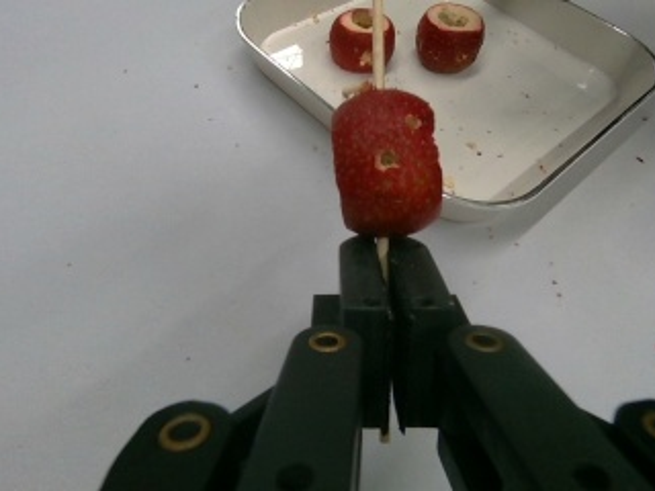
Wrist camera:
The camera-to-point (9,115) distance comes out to 17.4 centimetres.
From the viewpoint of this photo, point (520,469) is 4.7 centimetres away.
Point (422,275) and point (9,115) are 17.9 centimetres apart.
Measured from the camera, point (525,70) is 21.1 centimetres away.
